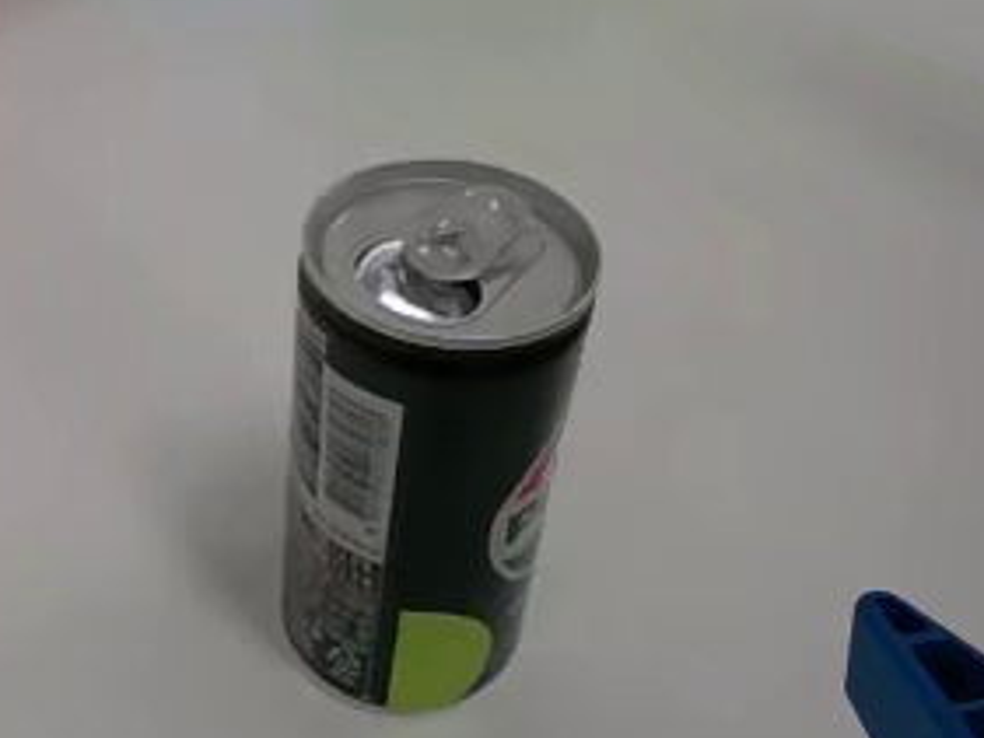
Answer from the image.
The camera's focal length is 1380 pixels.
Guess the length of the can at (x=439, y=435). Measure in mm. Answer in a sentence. The true length of the can at (x=439, y=435), not its pixel size, is 115mm.
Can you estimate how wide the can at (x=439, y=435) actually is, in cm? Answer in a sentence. The real width of the can at (x=439, y=435) is roughly 4.8cm.
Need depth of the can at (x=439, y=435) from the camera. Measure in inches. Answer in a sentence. In camera coordinates, the can at (x=439, y=435) has a depth of 9.2in.
